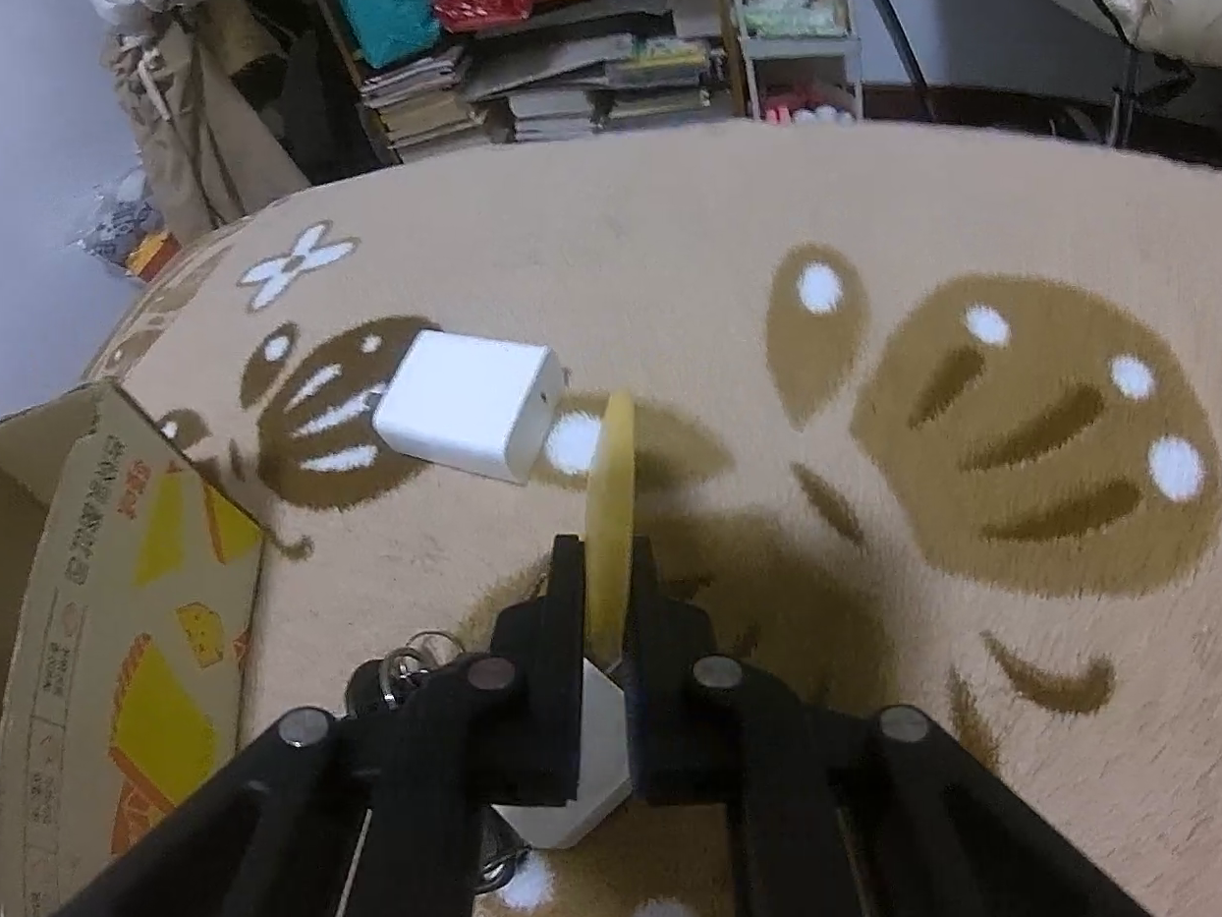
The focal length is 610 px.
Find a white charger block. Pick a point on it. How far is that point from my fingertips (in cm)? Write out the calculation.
Where the fingertips would meet: pixel (601, 566), depth ≈ 12.9 cm
White charger block: pixel (472, 404), depth ≈ 22.6 cm
Forward = object depth - fingertip depth = 22.6 - 12.9 = 9.7 cm
Right of the fingertips ≈ -4.8 cm
Down from the fingertips ≈ -3.5 cm
Distance = sqrt(forward^2 + right^2 + down^2) = sqrt(9.7^2 + (-4.8)^2 + (-3.5)^2) = 11.4 cm
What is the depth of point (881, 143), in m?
0.327
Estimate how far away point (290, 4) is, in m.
0.918
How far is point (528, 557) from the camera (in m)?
0.211
